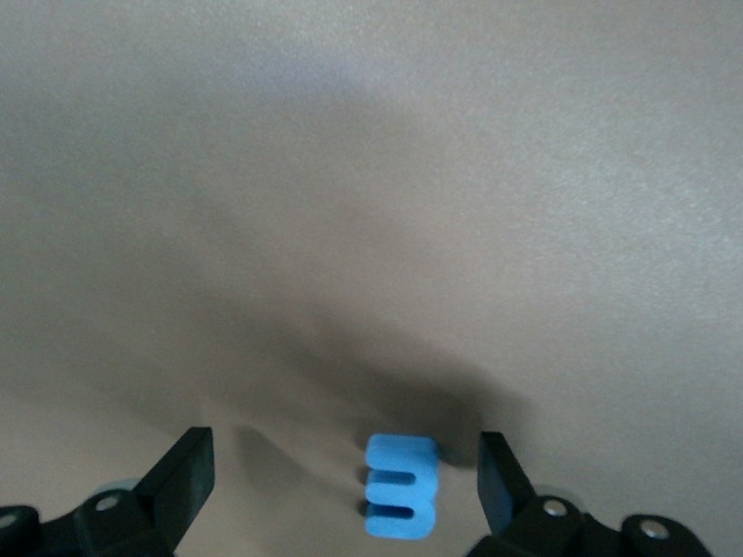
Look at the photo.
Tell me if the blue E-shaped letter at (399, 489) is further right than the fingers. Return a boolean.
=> true
